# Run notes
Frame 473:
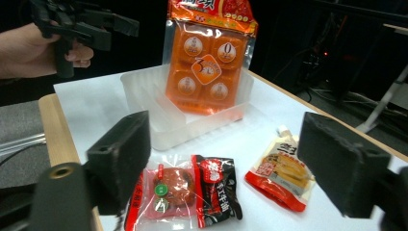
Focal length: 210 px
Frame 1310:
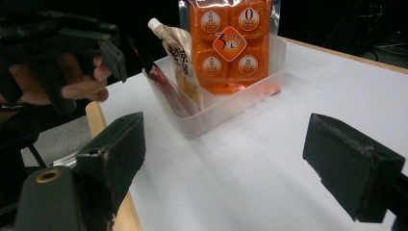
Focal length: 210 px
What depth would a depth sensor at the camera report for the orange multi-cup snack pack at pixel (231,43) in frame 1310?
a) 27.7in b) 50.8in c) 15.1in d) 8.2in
c) 15.1in
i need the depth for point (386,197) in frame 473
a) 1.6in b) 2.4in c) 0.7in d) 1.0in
b) 2.4in
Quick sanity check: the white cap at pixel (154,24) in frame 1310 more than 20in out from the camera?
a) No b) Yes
a) No
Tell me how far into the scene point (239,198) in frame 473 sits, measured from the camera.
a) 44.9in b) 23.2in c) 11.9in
c) 11.9in
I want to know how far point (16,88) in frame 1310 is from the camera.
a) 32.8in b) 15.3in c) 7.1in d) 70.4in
c) 7.1in
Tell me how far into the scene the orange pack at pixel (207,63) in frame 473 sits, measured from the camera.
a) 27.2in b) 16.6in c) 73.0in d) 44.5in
b) 16.6in
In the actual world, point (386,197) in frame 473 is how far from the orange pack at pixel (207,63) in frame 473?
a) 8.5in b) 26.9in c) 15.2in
c) 15.2in
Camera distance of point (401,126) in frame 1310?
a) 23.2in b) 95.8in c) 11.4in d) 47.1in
c) 11.4in
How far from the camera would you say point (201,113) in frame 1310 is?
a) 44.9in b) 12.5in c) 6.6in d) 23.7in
b) 12.5in
